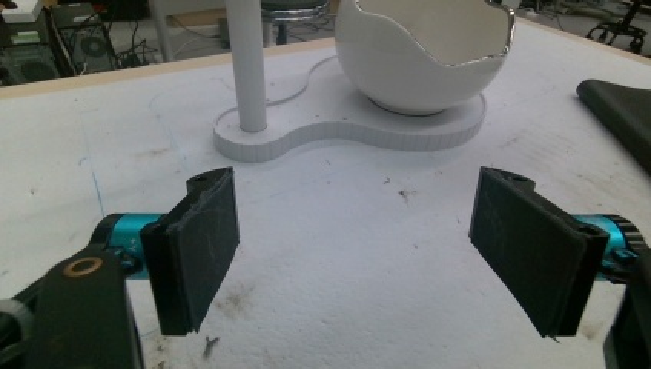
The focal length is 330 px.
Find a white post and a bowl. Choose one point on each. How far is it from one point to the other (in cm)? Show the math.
White post: at (244, 77), depth ≈ 22.1 cm
Bowl: at (424, 49), depth ≈ 21.5 cm
Gap in the image plane ≈ 11.9 cm
Depth gap = 22.1 - 21.5 = 0.6 cm
Straight-line distance = sqrt(gap in the image plane^2 + depth gap^2) = sqrt(11.9^2 + 0.6^2) = 11.9 cm
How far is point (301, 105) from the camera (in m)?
0.281
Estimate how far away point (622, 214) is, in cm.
23.0
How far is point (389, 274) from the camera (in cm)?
18.0
